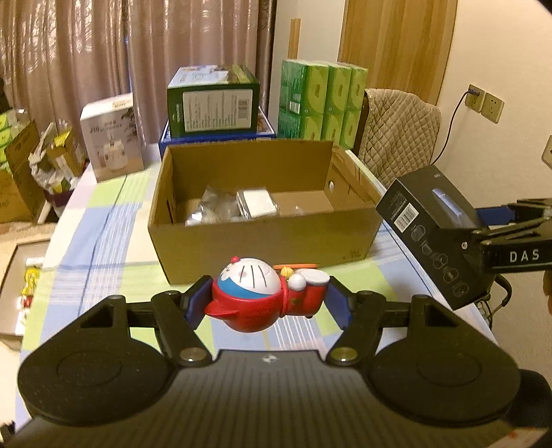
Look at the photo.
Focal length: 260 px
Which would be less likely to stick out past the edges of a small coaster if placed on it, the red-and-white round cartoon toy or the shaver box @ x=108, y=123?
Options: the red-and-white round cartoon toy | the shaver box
the red-and-white round cartoon toy
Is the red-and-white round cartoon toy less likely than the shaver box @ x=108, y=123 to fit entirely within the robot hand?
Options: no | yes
no
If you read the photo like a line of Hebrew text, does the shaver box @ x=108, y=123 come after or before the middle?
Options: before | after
after
